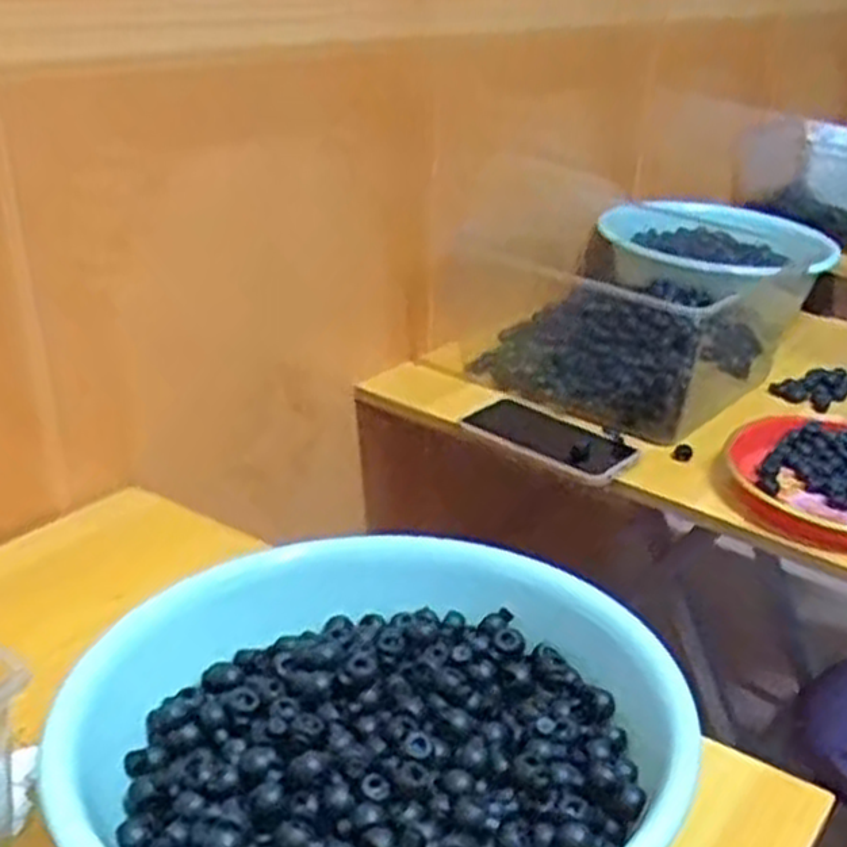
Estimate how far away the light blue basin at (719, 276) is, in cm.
120.7
